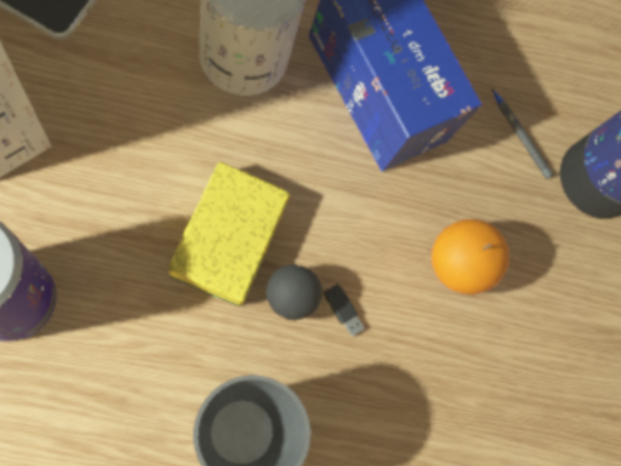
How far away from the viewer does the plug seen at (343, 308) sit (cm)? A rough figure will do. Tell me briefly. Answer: The depth at the plug seen at (343, 308) is 55 centimetres.
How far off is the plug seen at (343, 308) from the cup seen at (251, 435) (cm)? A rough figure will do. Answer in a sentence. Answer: The distance from the cup seen at (251, 435) to the plug seen at (343, 308) is 12 centimetres.
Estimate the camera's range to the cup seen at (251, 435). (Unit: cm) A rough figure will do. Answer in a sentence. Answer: From where the picture was taken, the cup seen at (251, 435) is about 52 centimetres away.
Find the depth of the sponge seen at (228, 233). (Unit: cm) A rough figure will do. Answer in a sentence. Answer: The photo places the sponge seen at (228, 233) at a depth of 53 centimetres.
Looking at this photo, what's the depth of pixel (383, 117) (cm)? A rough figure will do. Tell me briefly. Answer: From the lens, pixel (383, 117) is about 55 centimetres away.
